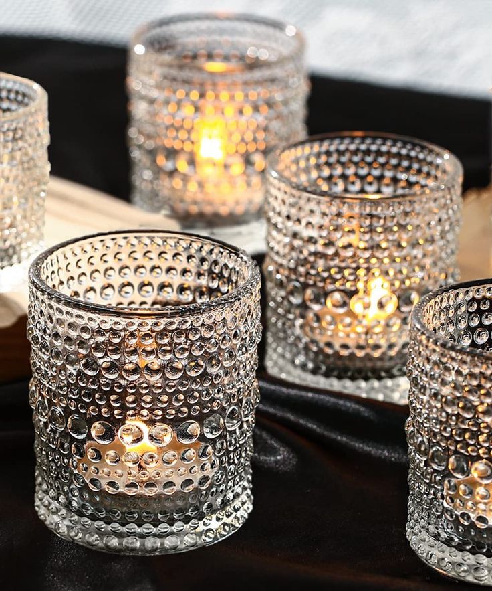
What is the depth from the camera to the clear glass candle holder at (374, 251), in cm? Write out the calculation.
Edge pixels: (364, 133), (364, 398)
Actual size parallel to the image plane ≈ 9.6 cm
Apparent size = 398 − 133 = 265 px
Focal length ≈ 2160 px
Depth = focal length × actual size ÷ apparent size = 2160 × 9.6 ÷ 265 = 78.2 cm
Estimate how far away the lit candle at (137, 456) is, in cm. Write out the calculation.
Edge pixels: (77, 459), (213, 458)
Actual size parallel to the image plane ≈ 4.4 cm
Apparent size = √((213 − 77)² + (459 − 458)²) = 136 px
Depth = focal length × actual size ÷ apparent size = 2160 × 4.4 ÷ 136 = 69.9 cm
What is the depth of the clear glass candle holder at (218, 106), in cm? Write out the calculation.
Edge pixels: (218, 13), (218, 225)
Actual size parallel to the image plane ≈ 9.1 cm
Apparent size = 225 − 13 = 212 px
Depth = focal length × actual size ÷ apparent size = 2160 × 9.1 ÷ 212 = 92.7 cm
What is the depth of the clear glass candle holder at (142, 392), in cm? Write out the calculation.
Edge pixels: (142, 231), (142, 555)
Actual size parallel to the image plane ≈ 10.6 cm
Apparent size = 555 − 231 = 324 px
Depth = focal length × actual size ÷ apparent size = 2160 × 10.6 ÷ 324 = 70.7 cm
